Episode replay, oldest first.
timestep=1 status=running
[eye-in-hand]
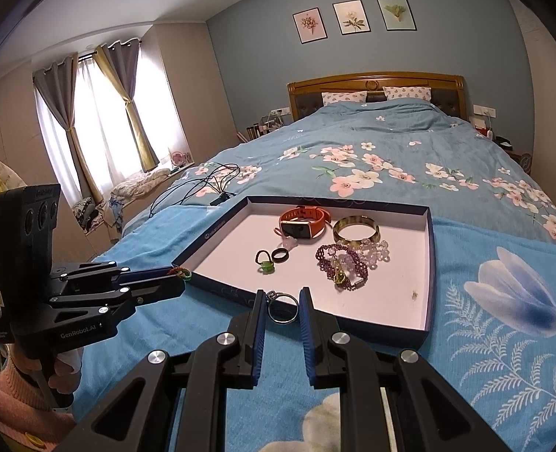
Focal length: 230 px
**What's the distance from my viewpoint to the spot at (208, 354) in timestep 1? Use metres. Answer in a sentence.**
I'd say 0.067 meters.

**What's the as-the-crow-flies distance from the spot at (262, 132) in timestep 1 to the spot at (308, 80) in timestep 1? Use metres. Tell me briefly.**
0.796 meters

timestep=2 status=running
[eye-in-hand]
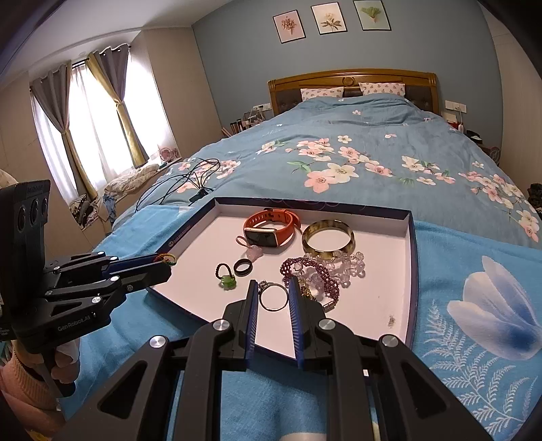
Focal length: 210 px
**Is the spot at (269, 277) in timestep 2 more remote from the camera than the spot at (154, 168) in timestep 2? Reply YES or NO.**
NO.

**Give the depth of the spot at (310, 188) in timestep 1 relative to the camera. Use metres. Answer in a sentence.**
The camera is 0.555 meters from the spot at (310, 188) in timestep 1.

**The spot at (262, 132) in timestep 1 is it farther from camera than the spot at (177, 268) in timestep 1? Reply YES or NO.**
YES.

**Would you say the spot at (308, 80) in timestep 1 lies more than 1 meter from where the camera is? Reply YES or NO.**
YES.

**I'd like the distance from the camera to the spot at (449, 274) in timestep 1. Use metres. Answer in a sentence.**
That's 0.189 meters.

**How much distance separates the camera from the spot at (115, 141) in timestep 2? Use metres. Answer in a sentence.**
I'd estimate 1.747 meters.

